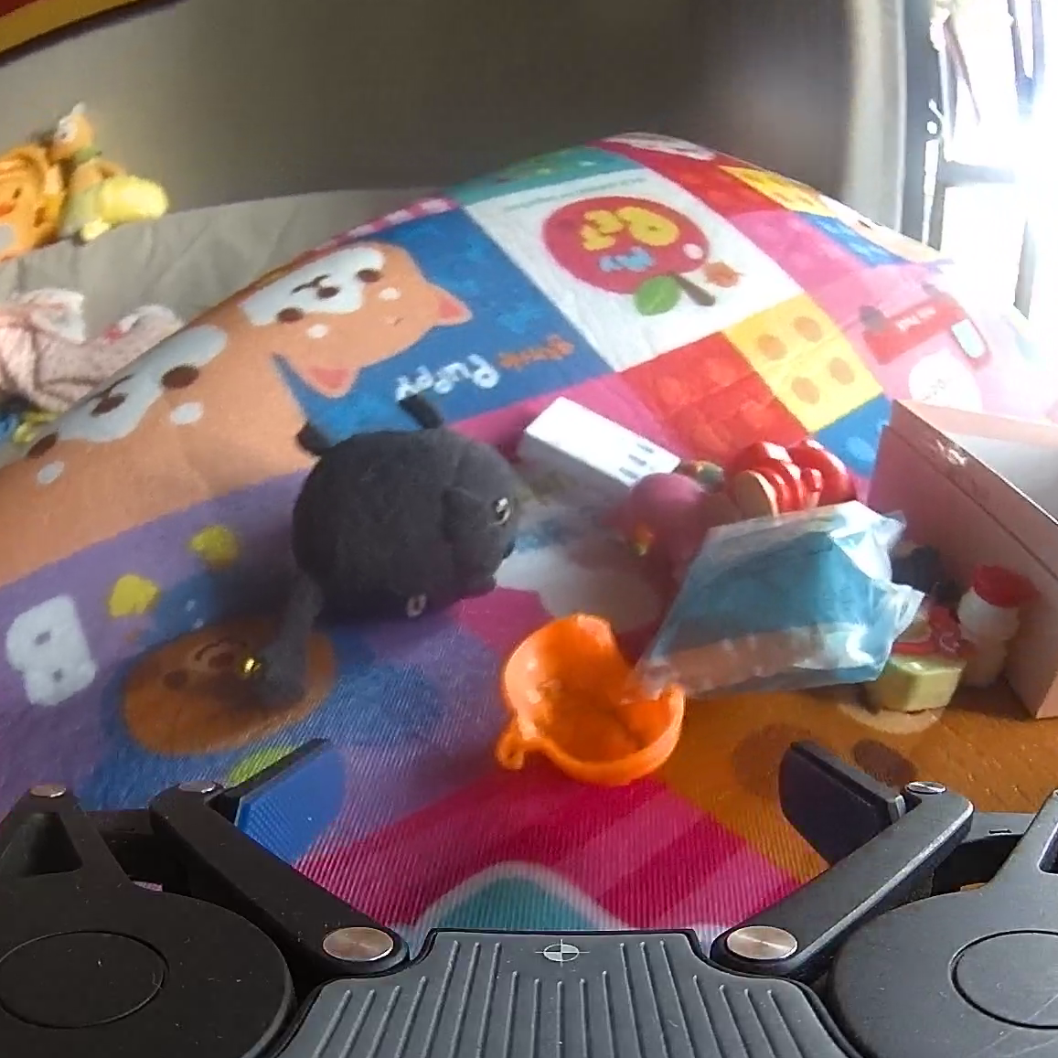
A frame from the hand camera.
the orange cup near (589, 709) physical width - 5cm
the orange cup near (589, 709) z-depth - 20cm
